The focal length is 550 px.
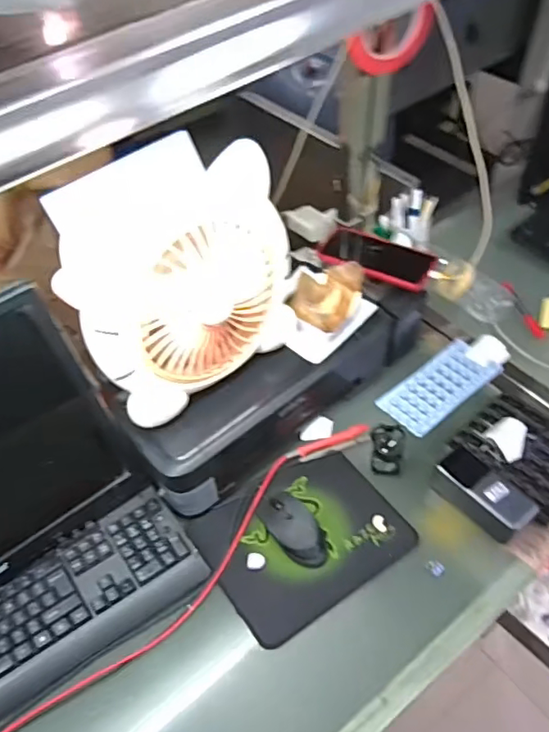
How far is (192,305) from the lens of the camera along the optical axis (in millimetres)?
622

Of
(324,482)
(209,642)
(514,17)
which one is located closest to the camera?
(209,642)

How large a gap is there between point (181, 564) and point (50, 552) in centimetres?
16.7

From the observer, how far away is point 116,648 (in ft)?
2.012

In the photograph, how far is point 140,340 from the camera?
589mm

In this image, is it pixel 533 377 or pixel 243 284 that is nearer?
pixel 243 284

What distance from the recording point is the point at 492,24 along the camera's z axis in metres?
1.559

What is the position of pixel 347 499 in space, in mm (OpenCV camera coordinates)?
(101, 189, 737)

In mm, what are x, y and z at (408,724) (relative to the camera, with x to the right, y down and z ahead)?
(290, 780, 1071)

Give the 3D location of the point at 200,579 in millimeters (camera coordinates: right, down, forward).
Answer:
(-95, 273, 656)

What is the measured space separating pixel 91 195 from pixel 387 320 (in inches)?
16.71

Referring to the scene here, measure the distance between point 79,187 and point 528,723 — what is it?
1.367m

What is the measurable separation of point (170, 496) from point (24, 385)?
1.171 feet

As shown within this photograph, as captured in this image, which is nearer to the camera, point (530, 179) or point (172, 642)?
point (172, 642)

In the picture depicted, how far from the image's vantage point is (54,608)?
2.015 ft

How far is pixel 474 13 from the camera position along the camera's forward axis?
1.536 metres

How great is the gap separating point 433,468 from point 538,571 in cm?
18.5

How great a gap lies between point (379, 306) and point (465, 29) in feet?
3.590

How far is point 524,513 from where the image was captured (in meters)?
0.655

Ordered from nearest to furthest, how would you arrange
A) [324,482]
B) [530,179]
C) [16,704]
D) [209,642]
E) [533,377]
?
[16,704] → [209,642] → [324,482] → [533,377] → [530,179]

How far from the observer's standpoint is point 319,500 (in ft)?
2.417

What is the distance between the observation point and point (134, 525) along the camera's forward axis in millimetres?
682

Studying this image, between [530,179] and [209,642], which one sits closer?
[209,642]
